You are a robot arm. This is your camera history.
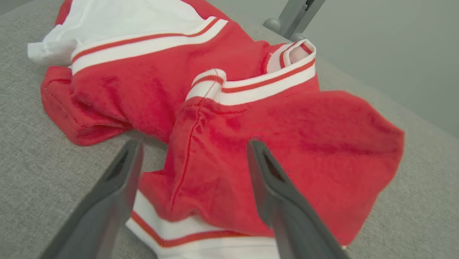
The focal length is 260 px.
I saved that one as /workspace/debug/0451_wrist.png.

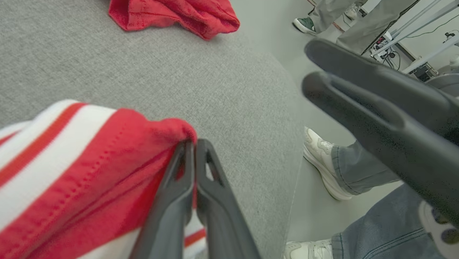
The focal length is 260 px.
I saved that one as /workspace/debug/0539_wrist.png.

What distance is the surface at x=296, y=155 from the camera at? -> The depth is 27.7 cm.
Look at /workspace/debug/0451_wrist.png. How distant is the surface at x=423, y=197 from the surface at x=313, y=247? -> Somewhere around 16.2 cm.
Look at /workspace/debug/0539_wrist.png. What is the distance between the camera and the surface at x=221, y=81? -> 23.2 cm or so.
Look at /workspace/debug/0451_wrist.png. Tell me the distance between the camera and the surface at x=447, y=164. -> Depth: 22.4 cm.
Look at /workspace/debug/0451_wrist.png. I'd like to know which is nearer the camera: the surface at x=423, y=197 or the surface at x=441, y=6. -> The surface at x=423, y=197 is closer to the camera.
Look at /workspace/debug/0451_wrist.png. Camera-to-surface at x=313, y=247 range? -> 6.7 cm, roughly.
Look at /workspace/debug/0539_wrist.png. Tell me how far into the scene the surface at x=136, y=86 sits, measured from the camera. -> Close to 15.7 cm.
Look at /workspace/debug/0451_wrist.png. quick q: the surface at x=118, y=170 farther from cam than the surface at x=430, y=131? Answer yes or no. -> No.
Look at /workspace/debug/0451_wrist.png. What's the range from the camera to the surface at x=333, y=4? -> 54.4 cm from the camera.
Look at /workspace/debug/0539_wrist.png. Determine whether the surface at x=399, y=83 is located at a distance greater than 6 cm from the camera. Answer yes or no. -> Yes.
